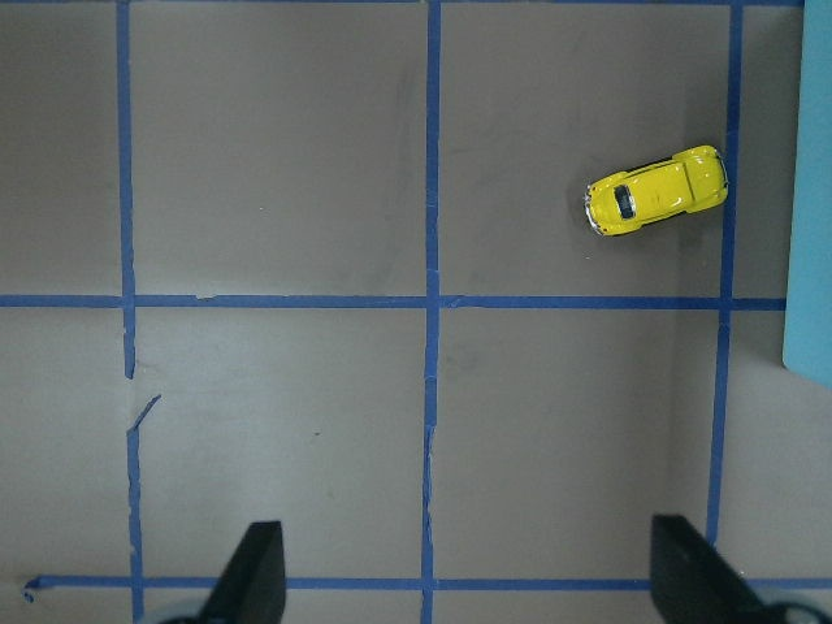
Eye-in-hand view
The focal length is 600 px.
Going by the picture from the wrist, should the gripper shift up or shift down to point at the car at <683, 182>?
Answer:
Up
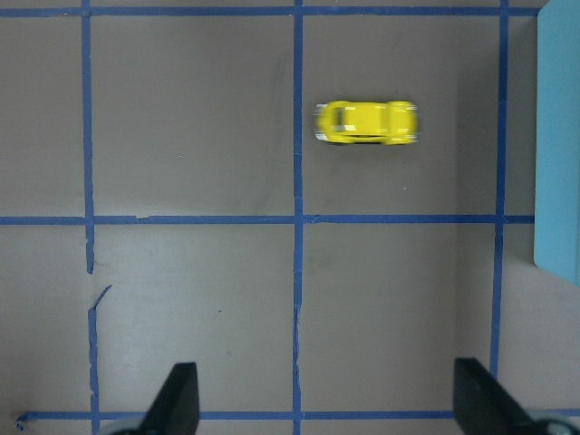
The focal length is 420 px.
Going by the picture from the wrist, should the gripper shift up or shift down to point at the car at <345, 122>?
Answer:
Up
